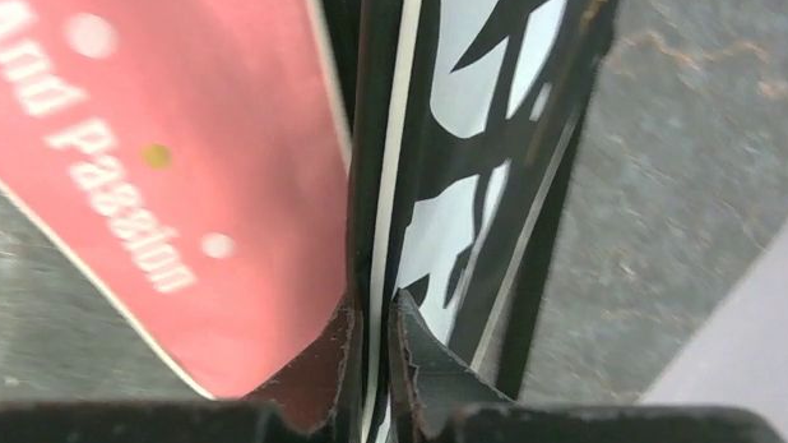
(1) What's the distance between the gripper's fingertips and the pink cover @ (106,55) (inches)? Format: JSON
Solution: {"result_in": 4.3}
